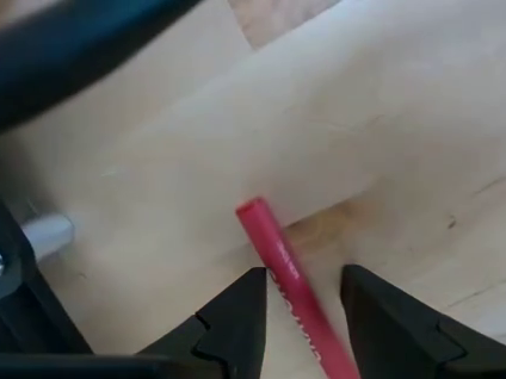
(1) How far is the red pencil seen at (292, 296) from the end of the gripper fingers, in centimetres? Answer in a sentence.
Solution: The distance separating the red pencil seen at (292, 296) from the fingertips is 0.8 centimetres.
